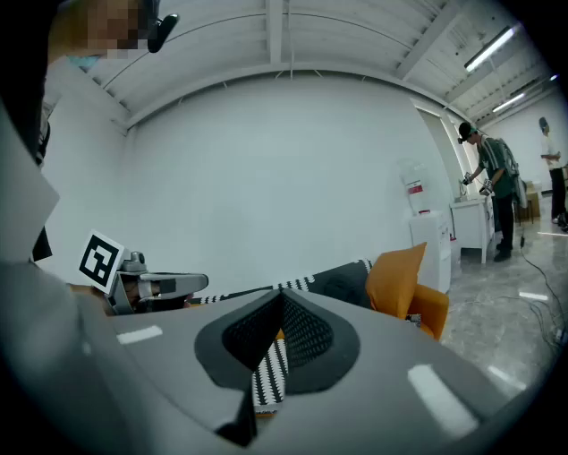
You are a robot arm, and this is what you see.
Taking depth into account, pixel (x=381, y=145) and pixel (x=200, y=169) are 185 cm apart.
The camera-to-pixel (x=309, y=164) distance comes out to 110 cm.
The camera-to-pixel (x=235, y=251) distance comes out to 104 cm.
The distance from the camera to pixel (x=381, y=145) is 114 cm.
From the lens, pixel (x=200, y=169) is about 106 cm away.
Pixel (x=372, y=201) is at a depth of 111 cm.
